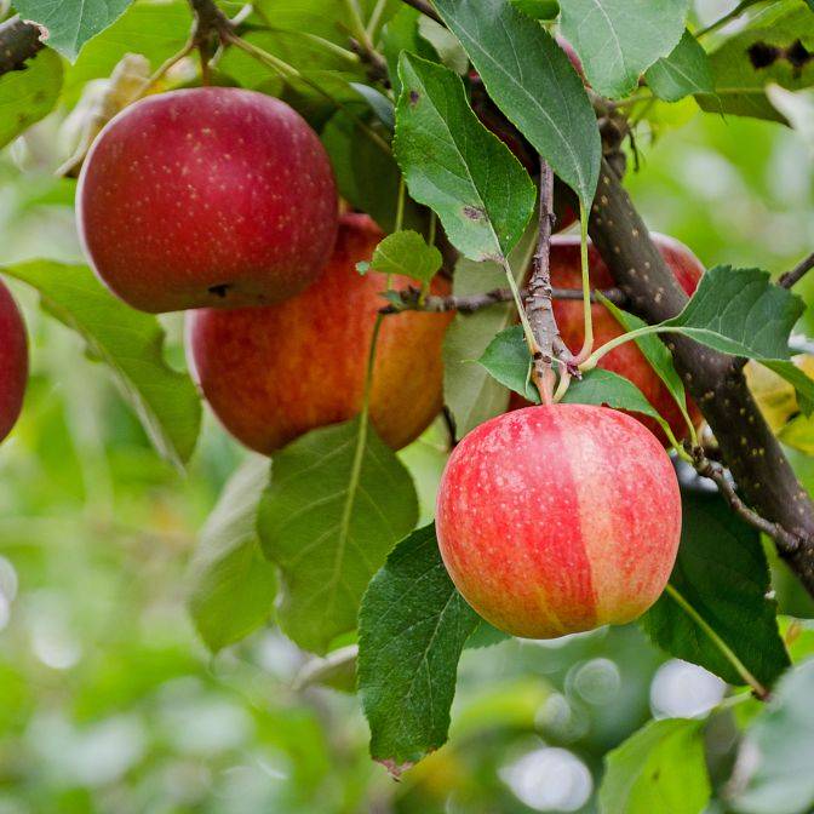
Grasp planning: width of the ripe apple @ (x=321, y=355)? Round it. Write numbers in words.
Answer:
Eight centimetres.
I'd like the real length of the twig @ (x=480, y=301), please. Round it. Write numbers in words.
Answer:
Seven centimetres.
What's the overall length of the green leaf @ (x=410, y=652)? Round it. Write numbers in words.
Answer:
Seven centimetres.
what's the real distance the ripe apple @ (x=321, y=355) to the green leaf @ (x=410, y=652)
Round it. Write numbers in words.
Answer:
Thirteen centimetres.
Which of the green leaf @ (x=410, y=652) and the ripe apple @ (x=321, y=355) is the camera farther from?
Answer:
The ripe apple.
